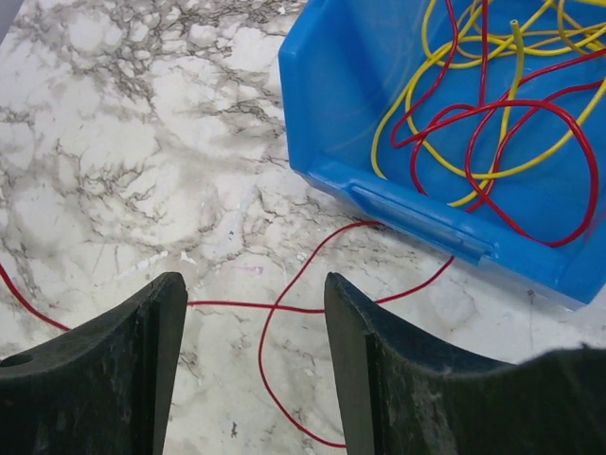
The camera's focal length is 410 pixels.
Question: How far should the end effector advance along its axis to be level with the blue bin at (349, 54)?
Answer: 12.3 centimeters.

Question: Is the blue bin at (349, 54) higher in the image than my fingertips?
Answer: Yes.

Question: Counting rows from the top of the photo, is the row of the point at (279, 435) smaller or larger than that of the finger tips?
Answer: Larger.

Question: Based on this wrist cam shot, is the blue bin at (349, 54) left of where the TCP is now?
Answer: No.

